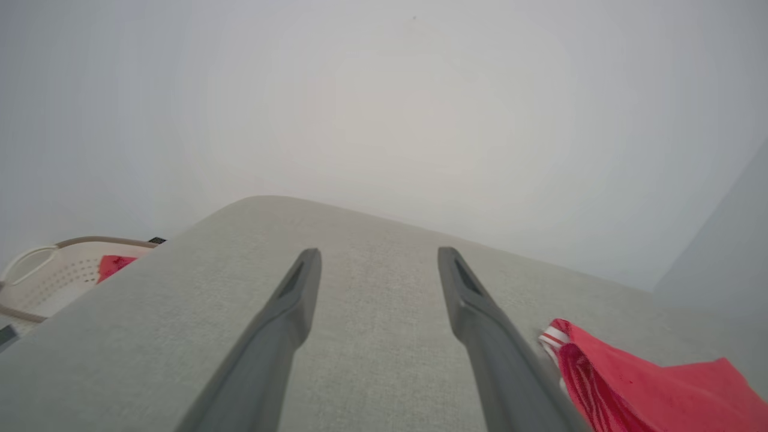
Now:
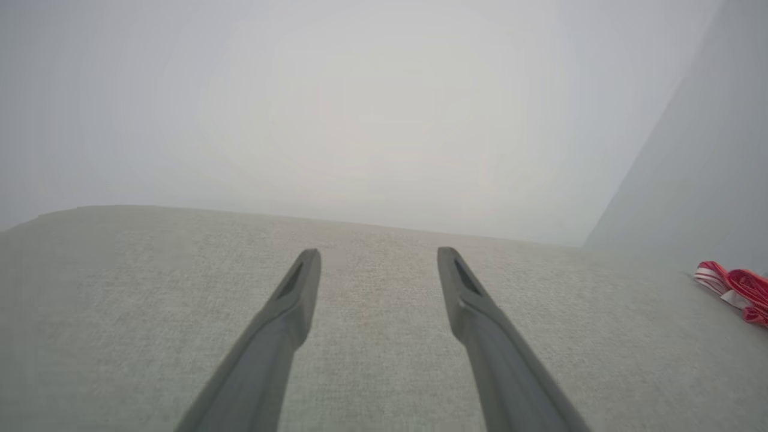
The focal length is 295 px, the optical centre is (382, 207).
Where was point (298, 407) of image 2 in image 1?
[435, 305]
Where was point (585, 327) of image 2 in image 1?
[626, 318]
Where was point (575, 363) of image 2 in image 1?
[612, 332]
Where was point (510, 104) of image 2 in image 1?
[592, 154]
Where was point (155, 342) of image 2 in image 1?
[352, 260]
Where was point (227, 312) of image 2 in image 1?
[387, 255]
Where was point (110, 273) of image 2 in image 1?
[314, 224]
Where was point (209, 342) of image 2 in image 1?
[381, 267]
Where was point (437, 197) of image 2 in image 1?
[517, 222]
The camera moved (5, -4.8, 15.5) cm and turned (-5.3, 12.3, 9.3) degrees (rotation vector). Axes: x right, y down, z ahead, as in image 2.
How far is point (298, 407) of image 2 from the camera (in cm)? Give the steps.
Match in image 1: (435, 305)
Lens distortion: small
With the camera's turn undone = (435, 305) rotated by (5.3, -12.3, -9.3) degrees = (383, 270)
Shift in y = 270 - 407 = -137 px
Pixels from centre = 270 - 207 = 63 px
Depth = (focal length * move down - pixels from centre * move ahead) / shift = (295 * (-4.8) - 63 * 15.5) / (-137) = (-1416 - 976.5) / (-137) = -2392.5 / (-137) = 17.5 cm
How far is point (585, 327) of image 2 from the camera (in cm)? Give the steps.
Match in image 1: (626, 318)
Lens distortion: too large to triangulate
Depth ≈ 24.8 cm
